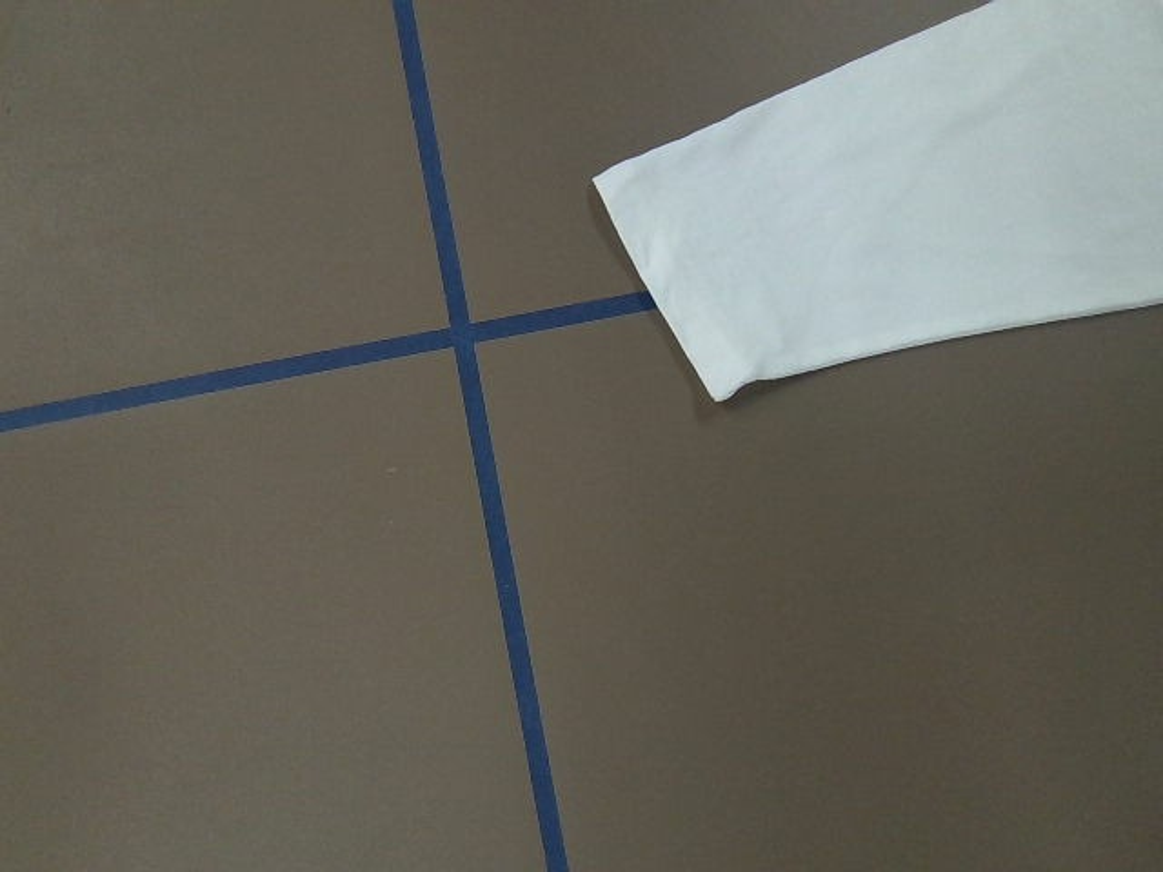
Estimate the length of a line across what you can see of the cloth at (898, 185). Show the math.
Physical size ≈ 14.8 cm
Opposite edges: (870, 54), (933, 340)
Size in the image = √((933 - 870)² + (340 - 54)²) = 293 px
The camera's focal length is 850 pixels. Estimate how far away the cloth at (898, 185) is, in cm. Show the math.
Depth = focal length × physical size / size in the image = 850 × 14.8 / 293 = 42.9 cm
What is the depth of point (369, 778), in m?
0.41
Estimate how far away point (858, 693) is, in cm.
40.4
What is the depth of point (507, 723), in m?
0.41
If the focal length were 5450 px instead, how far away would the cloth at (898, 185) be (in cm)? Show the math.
Depth = focal length × physical size / size in the image = 5450 × 14.8 / 293 = 275.3 cm
